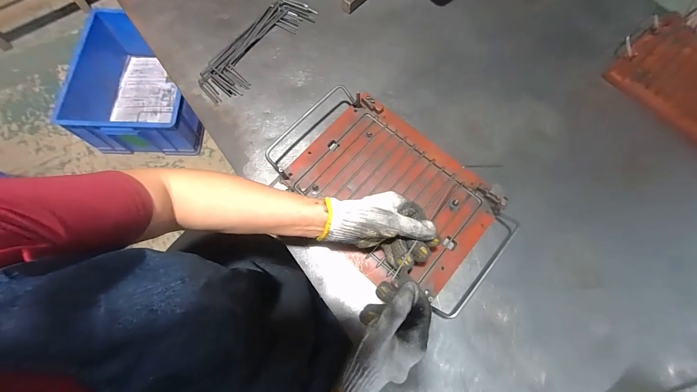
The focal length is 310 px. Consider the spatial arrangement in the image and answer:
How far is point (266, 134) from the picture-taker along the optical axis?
53.2 centimetres

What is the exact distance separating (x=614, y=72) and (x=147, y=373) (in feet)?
2.740

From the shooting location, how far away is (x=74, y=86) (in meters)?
1.205

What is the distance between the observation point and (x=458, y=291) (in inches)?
18.06

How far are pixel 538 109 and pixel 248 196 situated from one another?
530 mm

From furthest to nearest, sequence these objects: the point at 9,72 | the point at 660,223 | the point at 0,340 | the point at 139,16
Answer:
the point at 9,72
the point at 139,16
the point at 660,223
the point at 0,340

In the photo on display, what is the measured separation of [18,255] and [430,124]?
0.521 metres

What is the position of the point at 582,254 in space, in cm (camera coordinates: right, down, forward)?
(36.7, 9.2, 48.1)

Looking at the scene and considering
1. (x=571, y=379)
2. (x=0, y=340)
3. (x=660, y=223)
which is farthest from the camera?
(x=660, y=223)

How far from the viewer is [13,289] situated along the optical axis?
17.4 cm

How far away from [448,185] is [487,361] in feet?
0.859

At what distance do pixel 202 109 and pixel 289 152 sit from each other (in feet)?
0.603

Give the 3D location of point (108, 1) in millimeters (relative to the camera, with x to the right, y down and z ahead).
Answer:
(-1175, -955, 1501)

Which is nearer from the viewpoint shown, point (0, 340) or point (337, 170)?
point (0, 340)

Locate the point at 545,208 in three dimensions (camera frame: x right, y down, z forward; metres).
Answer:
(0.329, 0.020, 0.513)

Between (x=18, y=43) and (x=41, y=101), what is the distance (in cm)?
31.6

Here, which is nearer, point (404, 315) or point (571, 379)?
point (404, 315)

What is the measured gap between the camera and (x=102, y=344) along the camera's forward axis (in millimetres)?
194

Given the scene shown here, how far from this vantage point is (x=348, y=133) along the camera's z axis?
525 millimetres

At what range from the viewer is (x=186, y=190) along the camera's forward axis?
34.2cm

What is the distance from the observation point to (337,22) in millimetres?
617

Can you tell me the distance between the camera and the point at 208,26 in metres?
0.595
